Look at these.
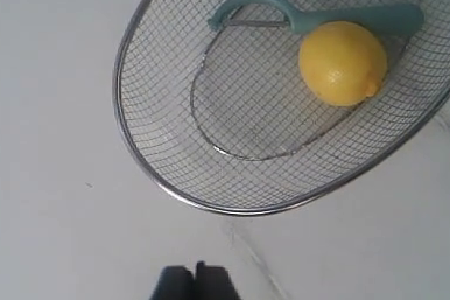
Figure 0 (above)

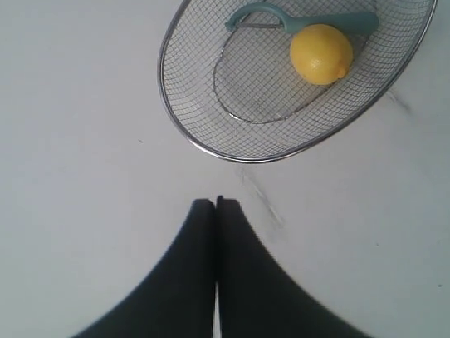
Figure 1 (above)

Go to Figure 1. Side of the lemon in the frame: right.
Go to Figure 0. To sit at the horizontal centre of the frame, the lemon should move left.
